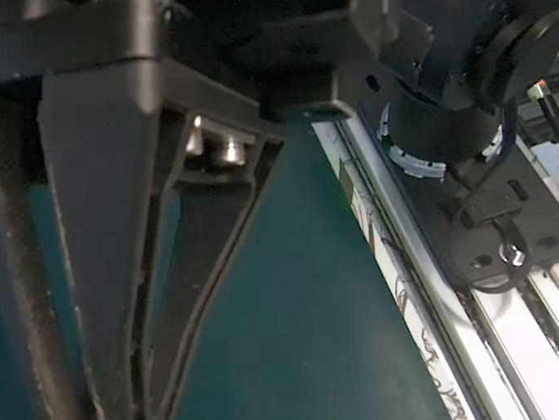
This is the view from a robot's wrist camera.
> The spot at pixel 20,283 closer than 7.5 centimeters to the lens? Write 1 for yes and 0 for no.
0
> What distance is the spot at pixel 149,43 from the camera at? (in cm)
It's 8.8 centimeters away.
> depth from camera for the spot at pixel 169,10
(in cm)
I'd estimate 9.2 centimeters.
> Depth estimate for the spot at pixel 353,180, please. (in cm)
It's roughly 42.3 centimeters from the lens.
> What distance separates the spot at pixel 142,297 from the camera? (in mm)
The depth is 103 millimeters.
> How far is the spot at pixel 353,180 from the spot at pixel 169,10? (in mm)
Approximately 337 millimeters.
